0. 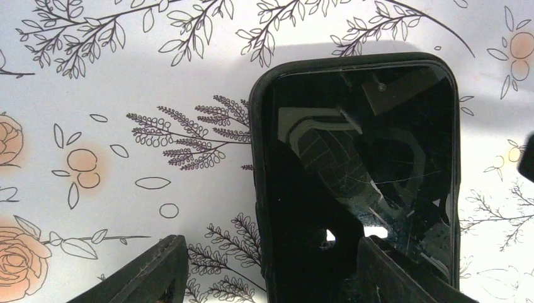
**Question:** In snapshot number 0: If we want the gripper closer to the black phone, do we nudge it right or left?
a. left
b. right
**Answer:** b

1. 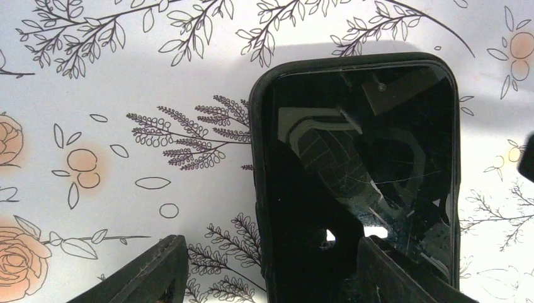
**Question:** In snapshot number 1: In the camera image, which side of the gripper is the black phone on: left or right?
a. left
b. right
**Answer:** b

